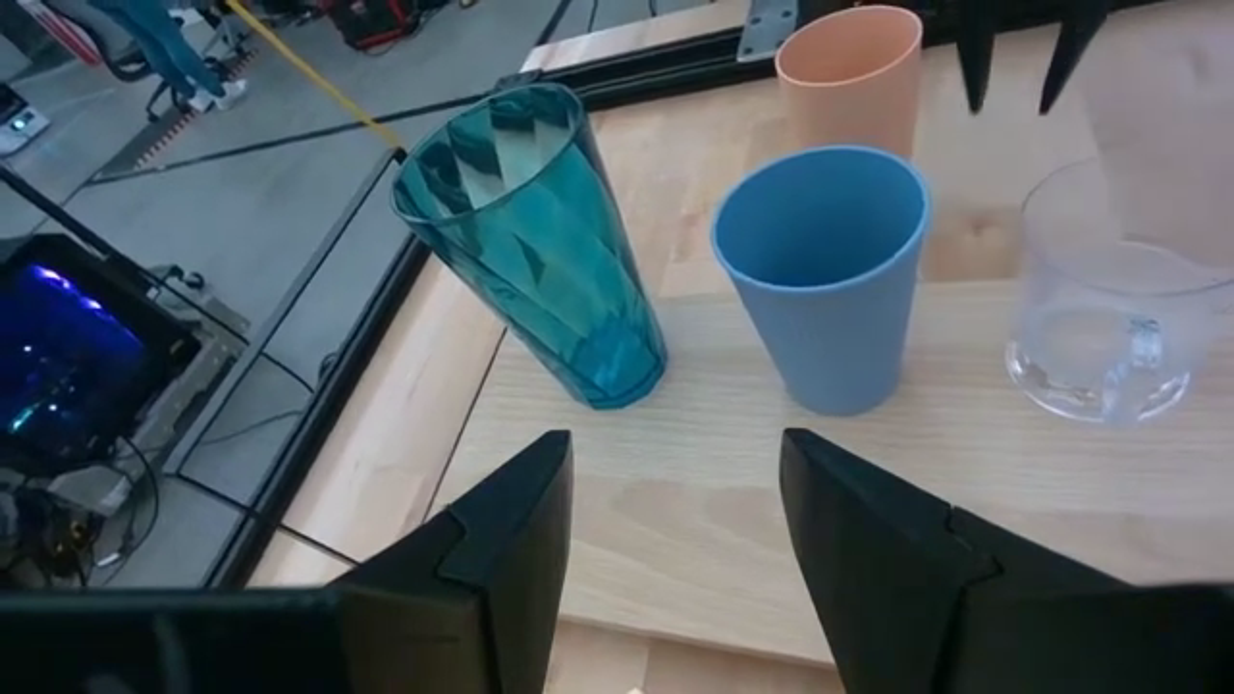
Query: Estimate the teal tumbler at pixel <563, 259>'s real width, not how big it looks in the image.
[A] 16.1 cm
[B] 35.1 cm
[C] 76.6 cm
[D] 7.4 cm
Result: [D]
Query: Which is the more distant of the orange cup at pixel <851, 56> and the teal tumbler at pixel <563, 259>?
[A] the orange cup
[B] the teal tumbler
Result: [A]
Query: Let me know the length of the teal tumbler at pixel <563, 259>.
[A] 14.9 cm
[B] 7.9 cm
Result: [A]
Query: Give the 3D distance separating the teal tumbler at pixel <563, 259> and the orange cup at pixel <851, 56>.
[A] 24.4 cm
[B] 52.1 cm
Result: [A]
